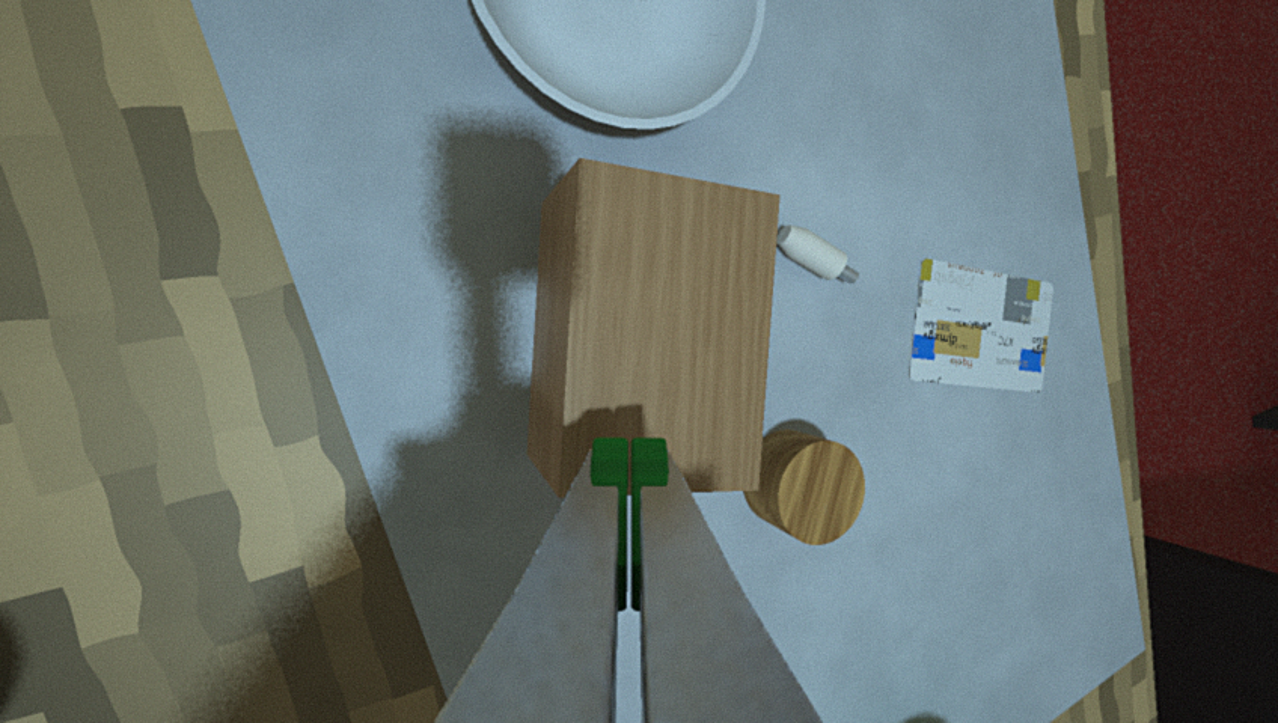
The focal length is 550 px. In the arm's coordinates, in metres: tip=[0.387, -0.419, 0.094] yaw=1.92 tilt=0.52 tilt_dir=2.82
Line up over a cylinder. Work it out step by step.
Cylinder: pixel (808, 487)
Going straight down, the gripper lands at: (604, 442)
Offset right in the picture ≈ 0.084 m
Offset up in the picture ≈ -0.027 m
Picture right, in the arm's axes = (cos(yaw), sin(yaw)) = (cos(1.92), sin(1.92)) = (-0.342, 0.940)
Picture up, in the arm's axes = (-sin(yaw), cos(yaw)) = (-0.940, -0.342)
Move = offset right × picture right + offset up × picture up = 0.084 × (-0.342, 0.940) + (-0.027) × (-0.940, -0.342) = (-0.003, 0.088) m
Target = tip + move = (0.387, -0.419) + (-0.003, 0.088) = (0.384, -0.331) m
Length of the move = √((-0.003)² + 0.088²) = 0.088 m
Already lined up (within 0.02 m)? 0.088 ≥ 0.02, so no
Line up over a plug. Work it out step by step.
Plug: pixel (816, 253)
Going straight down, the gripper lands at: (604, 442)
Offset right in the picture ≈ 0.096 m
Offset up in the picture ≈ 0.058 m
Picture right, in the arm's axes = (cos(yaw), sin(yaw)) = (cos(1.92), sin(1.92)) = (-0.342, 0.940)
Picture up, in the arm's axes = (-sin(yaw), cos(yaw)) = (-0.940, -0.342)
Move = offset right × picture right + offset up × picture up = 0.096 × (-0.342, 0.940) + 0.058 × (-0.940, -0.342) = (-0.087, 0.070) m
Target = tip + move = (0.387, -0.419) + (-0.087, 0.070) = (0.300, -0.349) m
Length of the move = √((-0.087)² + 0.070²) = 0.112 m
Already lined up (within 0.02 m)? 0.112 ≥ 0.02, so no
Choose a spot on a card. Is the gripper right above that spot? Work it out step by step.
Card: pixel (980, 327)
Going straight down, the gripper lands at: (604, 442)
Offset right in the picture ≈ 0.196 m
Offset up in the picture ≈ 0.031 m
Picture right, in the arm's axes = (cos(yaw), sin(yaw)) = (cos(1.92), sin(1.92)) = (-0.342, 0.940)
Picture up, in the arm's axes = (-sin(yaw), cos(yaw)) = (-0.940, -0.342)
Move = offset right × picture right + offset up × picture up = 0.196 × (-0.342, 0.940) + 0.031 × (-0.940, -0.342) = (-0.096, 0.174) m
Target = tip + move = (0.387, -0.419) + (-0.096, 0.174) = (0.291, -0.245) m
Length of the move = √((-0.096)² + 0.174²) = 0.199 m
Lined up (within 0.02 m)? 0.199 ≥ 0.02, so no
